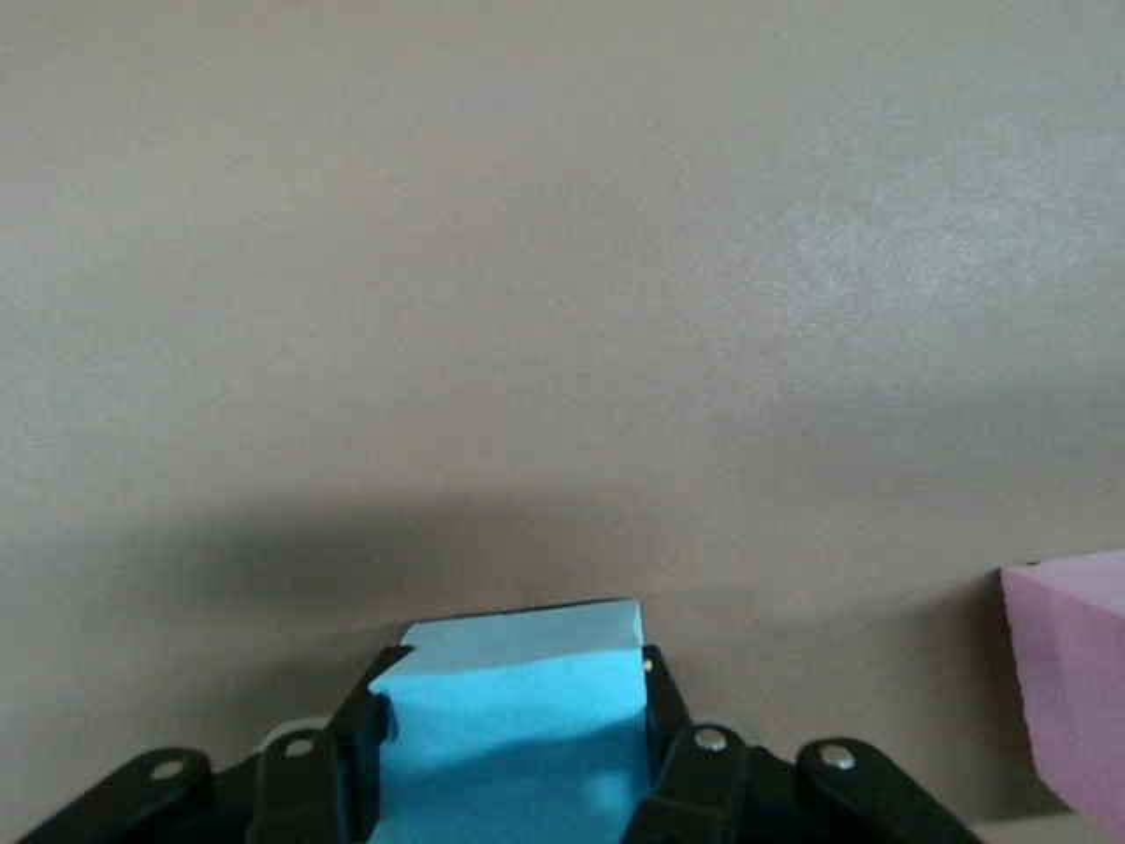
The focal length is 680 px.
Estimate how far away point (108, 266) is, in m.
0.206
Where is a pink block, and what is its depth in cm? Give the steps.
Position in the image: (1064, 602)
Edge pixels: (1063, 560), (1063, 797)
Size in pixels = 797 − 560 = 237 px
Real size ≈ 6.2 cm
Depth = focal length × real size / size in pixels = 680 × 6.2 / 237 = 17.8 cm
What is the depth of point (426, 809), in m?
0.132
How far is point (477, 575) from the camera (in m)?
0.198
